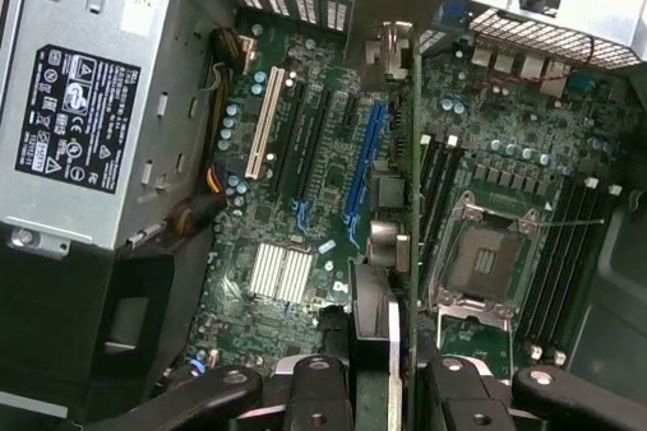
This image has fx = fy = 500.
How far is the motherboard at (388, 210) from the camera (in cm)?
39.6
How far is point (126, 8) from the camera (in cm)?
23.9
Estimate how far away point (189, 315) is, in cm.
36.2
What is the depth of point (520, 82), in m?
0.390
